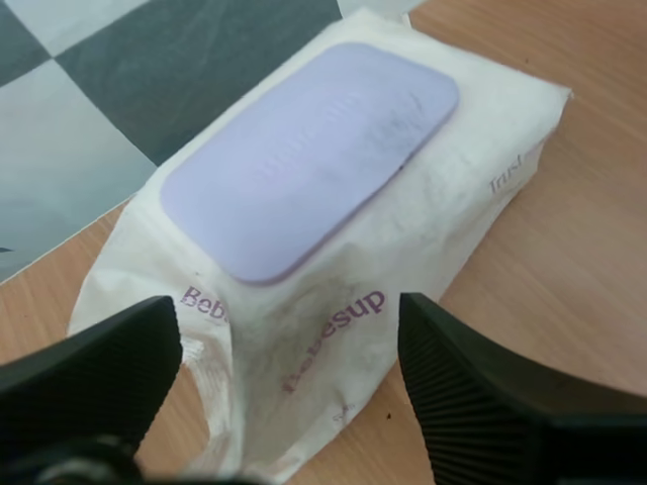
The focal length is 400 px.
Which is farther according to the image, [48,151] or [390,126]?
[48,151]

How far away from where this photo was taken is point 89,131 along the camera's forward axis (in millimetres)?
212

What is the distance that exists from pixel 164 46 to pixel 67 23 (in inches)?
1.71

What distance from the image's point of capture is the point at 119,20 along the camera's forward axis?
7.47 inches

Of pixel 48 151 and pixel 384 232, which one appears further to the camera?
pixel 48 151

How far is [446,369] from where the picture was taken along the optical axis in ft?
0.262

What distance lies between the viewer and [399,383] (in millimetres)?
173

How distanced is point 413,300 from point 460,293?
0.302 ft

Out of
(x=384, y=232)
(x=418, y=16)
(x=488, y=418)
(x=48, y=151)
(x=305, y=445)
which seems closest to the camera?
(x=488, y=418)

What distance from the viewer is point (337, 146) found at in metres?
0.135

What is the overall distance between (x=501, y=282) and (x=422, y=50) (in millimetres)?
112

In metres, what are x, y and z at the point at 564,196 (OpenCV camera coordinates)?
(0.122, -0.023, 0.204)

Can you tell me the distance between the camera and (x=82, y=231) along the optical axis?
0.227m

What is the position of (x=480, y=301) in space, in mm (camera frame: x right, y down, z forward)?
(71, 29, 185)

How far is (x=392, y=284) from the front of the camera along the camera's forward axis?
5.34 inches

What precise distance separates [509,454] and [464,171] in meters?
0.102

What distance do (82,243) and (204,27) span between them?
0.140 metres

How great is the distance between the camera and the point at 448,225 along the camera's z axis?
13.7 centimetres

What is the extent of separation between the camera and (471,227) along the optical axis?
0.152m

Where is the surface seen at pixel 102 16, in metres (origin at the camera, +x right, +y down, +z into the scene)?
(-0.108, -0.107, 0.185)

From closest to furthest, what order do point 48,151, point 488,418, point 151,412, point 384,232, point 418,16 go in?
point 488,418 < point 151,412 < point 384,232 < point 48,151 < point 418,16

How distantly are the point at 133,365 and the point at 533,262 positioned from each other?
0.580 ft

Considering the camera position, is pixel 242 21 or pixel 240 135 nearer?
pixel 240 135
